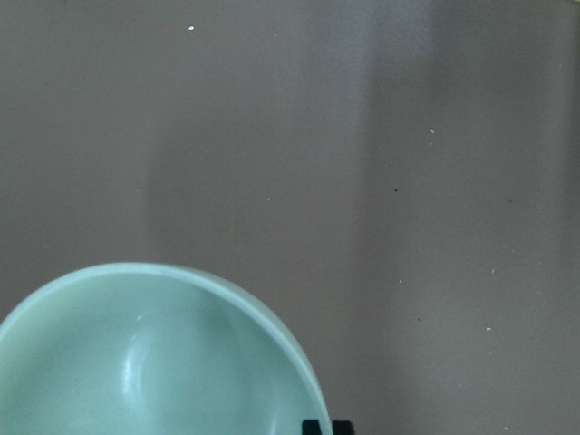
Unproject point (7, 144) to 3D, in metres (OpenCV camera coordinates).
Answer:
(-0.225, -0.057, 0.331)

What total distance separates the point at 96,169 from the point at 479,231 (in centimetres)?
27.5

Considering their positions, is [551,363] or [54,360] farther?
[551,363]

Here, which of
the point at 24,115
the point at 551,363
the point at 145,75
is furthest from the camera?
the point at 24,115

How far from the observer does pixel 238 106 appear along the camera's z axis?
0.294m

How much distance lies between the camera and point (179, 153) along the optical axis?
30.3 cm

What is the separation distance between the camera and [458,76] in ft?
0.872

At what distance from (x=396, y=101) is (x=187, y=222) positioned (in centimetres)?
16.8

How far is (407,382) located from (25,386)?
217 millimetres

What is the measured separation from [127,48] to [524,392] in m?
0.360

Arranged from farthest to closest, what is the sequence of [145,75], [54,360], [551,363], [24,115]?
[24,115], [145,75], [551,363], [54,360]

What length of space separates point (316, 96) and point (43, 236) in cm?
23.6

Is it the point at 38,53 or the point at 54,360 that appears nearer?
the point at 54,360

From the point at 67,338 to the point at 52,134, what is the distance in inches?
7.87

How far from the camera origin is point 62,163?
1.057ft

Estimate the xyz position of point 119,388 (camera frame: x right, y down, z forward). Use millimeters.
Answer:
(-79, 80, 193)

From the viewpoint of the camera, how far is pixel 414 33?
27.0 centimetres

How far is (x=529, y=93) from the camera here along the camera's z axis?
0.847 feet

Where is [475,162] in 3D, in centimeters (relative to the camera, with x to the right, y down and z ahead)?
(11.7, -3.4, 26.6)

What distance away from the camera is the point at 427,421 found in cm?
27.5

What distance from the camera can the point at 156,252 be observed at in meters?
0.310

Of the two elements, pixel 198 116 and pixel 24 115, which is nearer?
pixel 198 116

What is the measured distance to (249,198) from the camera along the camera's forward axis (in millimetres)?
294
